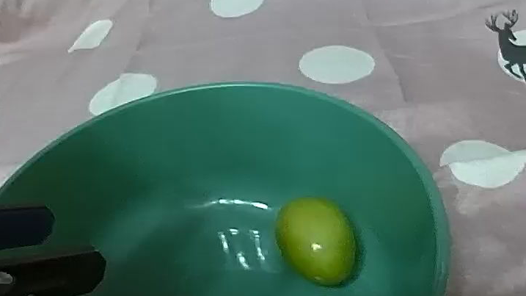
which way does the yellow-green fruit at pixel column 316, row 241 need to move to get to the cloth at pixel column 513, row 162? left or right?
Right
In the picture, would the yellow-green fruit at pixel column 316, row 241 be moved right or left to get to the bowl at pixel column 417, row 177?
Right
To get the bowl at pixel column 417, row 177 over to the cloth at pixel column 513, row 162, would it have to move closer to the camera or farther from the camera?
Farther
